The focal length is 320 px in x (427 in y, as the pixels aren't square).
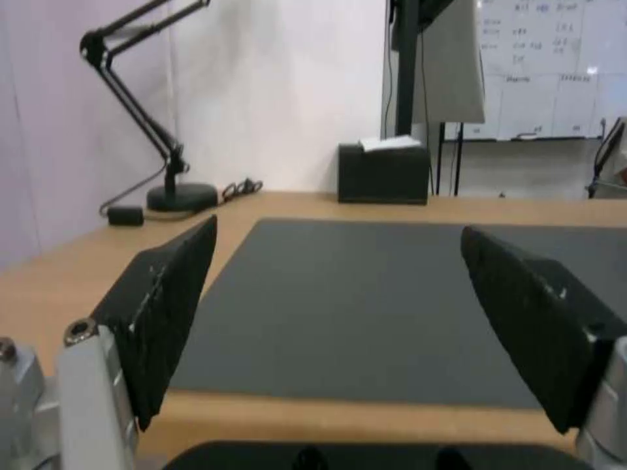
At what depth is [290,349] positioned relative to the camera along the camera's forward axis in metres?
0.264

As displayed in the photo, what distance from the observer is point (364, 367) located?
0.249m

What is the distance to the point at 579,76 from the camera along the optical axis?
2.585 m

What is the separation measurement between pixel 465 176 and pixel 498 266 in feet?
10.346

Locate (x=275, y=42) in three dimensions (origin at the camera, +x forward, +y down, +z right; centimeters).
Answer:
(78.7, -36.4, -9.8)

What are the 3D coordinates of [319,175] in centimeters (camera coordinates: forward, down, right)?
(84.3, -12.2, 1.3)

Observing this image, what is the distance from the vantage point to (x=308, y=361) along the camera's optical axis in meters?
0.253

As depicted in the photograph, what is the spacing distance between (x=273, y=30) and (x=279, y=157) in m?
0.235

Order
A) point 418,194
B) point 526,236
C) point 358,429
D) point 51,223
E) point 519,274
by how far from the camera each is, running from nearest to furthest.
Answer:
1. point 519,274
2. point 358,429
3. point 526,236
4. point 418,194
5. point 51,223

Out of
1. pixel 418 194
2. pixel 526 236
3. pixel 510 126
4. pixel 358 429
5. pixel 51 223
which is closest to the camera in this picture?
pixel 358 429

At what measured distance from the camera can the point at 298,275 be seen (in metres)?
0.383

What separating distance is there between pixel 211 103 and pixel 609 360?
867 mm

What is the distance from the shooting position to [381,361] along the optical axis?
0.255 metres

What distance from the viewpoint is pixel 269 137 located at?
2.721ft

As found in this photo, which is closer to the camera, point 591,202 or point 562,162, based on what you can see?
point 591,202

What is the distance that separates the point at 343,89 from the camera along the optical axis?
79.9 cm

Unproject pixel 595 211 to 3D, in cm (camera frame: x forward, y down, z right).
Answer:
(67.8, -4.0, 60.8)

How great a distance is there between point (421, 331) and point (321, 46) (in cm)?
65.3

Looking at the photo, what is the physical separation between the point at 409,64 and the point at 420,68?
3.544 ft

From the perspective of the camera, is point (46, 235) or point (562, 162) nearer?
point (46, 235)

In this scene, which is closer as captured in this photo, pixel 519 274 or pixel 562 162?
pixel 519 274

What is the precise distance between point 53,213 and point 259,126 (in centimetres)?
59.6

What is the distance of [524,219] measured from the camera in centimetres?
61.9
